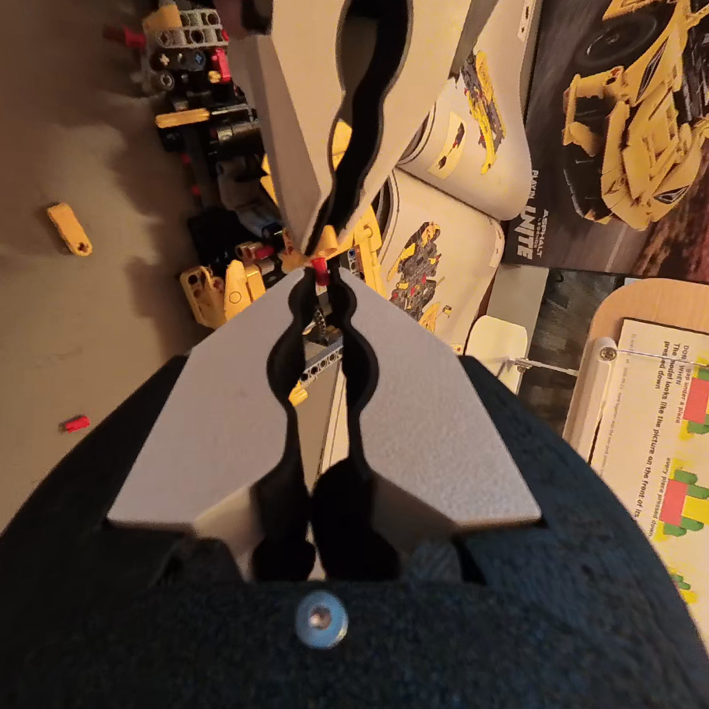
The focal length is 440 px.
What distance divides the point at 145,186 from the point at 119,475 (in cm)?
18.0

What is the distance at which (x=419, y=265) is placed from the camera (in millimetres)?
360

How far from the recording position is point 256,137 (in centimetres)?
19.4

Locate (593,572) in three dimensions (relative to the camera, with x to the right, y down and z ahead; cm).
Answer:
(3.1, 2.8, 6.3)

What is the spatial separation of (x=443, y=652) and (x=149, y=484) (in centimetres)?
4.7

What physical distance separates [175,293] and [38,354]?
0.069 meters

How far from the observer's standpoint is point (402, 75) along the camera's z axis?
4.74 inches

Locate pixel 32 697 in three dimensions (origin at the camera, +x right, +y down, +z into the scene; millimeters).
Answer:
(-33, 34, 45)

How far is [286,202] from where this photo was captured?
0.426ft

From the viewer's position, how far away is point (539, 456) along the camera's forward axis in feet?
0.253

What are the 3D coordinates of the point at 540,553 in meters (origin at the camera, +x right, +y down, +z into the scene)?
(0.025, 0.026, 0.064)

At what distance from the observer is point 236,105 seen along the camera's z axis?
18.3 cm

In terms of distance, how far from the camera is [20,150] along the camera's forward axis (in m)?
0.163

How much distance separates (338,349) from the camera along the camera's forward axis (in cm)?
27.2

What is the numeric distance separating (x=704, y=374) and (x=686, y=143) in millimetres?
201

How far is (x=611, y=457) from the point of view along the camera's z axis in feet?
1.319
